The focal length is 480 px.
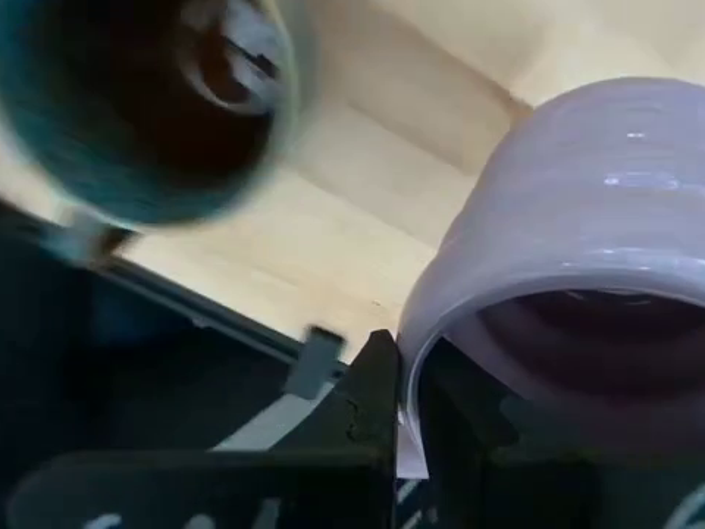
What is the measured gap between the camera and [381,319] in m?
0.315

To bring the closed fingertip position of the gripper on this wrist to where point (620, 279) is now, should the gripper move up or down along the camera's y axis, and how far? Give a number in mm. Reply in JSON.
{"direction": "up", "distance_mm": 17}

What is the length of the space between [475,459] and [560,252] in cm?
3.3

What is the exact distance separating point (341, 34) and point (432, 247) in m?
0.128

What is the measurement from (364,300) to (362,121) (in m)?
0.113

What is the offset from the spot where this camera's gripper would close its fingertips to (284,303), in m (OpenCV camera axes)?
(-0.058, 0.006, 0.208)

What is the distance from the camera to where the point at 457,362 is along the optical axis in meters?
0.087

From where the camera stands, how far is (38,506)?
35mm

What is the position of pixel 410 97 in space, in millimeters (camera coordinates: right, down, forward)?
(31, -88, 250)

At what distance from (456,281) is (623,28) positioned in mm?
216

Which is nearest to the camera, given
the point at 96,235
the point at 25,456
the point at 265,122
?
the point at 96,235

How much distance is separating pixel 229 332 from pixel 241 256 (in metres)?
0.061

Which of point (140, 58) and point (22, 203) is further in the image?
point (22, 203)

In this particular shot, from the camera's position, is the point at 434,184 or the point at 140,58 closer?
the point at 140,58

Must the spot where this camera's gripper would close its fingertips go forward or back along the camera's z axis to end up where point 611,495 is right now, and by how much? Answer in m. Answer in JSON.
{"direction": "back", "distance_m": 0.072}

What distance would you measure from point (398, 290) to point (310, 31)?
0.156m

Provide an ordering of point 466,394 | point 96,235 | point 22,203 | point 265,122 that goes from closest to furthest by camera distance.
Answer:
1. point 466,394
2. point 96,235
3. point 265,122
4. point 22,203

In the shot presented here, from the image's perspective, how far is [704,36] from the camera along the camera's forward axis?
222 millimetres

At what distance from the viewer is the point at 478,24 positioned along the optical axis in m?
0.231

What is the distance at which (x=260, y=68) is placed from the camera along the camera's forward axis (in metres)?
0.250

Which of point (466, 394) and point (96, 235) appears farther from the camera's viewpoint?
point (96, 235)

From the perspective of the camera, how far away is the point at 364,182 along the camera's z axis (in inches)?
10.77

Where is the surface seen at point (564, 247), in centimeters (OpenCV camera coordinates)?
(3.3, -0.3, 7.2)

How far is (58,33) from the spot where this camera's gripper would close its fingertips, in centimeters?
16.4

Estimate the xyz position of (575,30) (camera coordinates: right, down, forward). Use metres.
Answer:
(0.108, -0.114, 0.227)

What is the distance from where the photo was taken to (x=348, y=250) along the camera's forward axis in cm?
29.4

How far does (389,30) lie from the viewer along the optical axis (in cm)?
23.6
